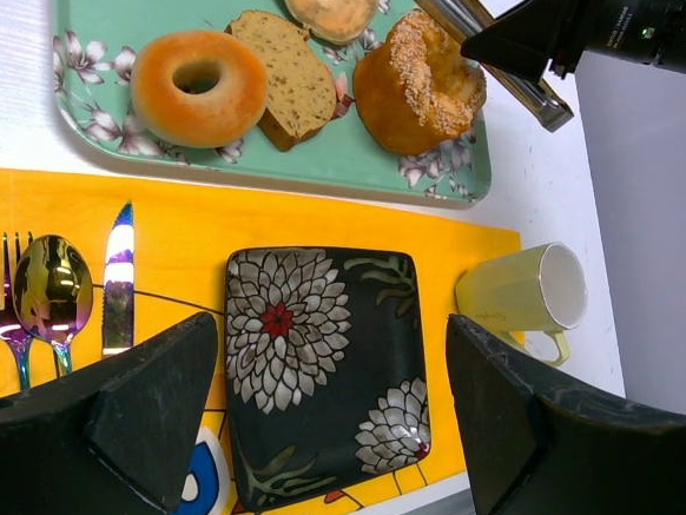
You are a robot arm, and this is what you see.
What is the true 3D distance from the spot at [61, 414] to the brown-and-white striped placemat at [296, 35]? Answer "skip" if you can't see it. skip
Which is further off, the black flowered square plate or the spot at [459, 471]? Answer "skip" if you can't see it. The spot at [459, 471]
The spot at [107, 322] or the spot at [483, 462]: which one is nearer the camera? The spot at [483, 462]
